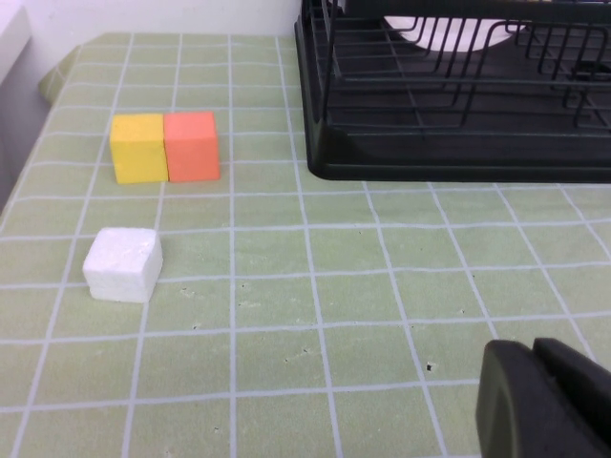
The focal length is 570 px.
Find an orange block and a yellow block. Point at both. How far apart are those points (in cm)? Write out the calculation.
Orange block: at (189, 133), depth: about 40.7 cm
Yellow block: at (136, 134), depth: about 40.4 cm
Offset in the image plane: about 3.6 cm
Depth offset = 40.7 - 40.4 = 0.3 cm
Straight-line distance = sqrt(offset in the image plane^2 + depth offset^2) = sqrt(3.6^2 + 0.3^2) = 3.6 cm
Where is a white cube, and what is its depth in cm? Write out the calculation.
Location: (121, 267)
Opposite edges: (83, 265), (161, 265)
Apparent span = 161 - 83 = 78 px
True span: about 4.5 cm
Distance = focal length * true span / apparent span = 570 * 4.5 / 78 = 32.9 cm
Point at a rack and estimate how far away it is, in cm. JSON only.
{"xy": [514, 110], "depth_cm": 47.2}
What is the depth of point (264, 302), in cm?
33.9
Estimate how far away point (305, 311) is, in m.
0.335
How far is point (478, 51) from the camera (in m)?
0.547
